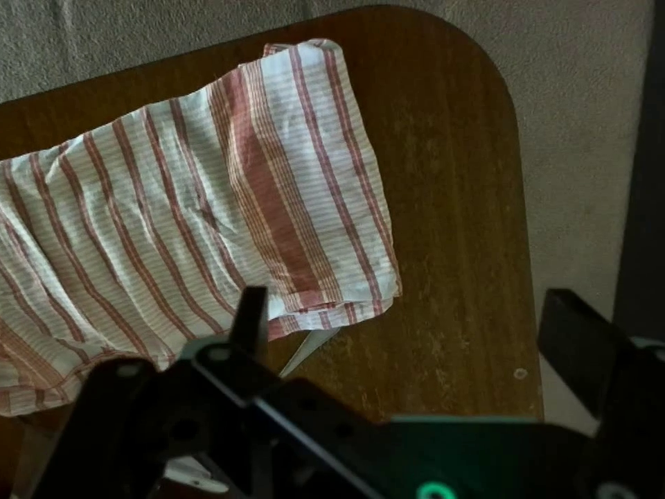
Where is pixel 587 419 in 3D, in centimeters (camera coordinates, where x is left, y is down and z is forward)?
(-81.8, 54.9, 168.5)

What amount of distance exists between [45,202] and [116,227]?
0.239ft

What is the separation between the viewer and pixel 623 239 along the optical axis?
1324 mm

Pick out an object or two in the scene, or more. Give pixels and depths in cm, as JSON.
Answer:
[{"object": "towel", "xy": [136, 229], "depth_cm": 47.4}, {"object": "table", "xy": [454, 208], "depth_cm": 51.1}]

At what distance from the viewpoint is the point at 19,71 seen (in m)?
1.165

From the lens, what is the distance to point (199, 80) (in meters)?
0.453

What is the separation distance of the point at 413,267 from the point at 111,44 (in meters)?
0.995

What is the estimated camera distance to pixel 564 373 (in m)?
0.149

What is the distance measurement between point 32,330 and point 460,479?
1.801ft

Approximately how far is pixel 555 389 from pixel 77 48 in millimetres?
1643

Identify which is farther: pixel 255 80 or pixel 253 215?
pixel 253 215

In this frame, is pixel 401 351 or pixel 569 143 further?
pixel 569 143

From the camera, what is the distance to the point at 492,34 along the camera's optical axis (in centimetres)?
110.5

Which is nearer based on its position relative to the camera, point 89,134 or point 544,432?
point 544,432

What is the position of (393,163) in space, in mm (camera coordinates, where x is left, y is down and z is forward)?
(-58, -82, 490)

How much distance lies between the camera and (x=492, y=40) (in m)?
1.109

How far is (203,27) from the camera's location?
1157 mm

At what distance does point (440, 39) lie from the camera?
0.451 metres
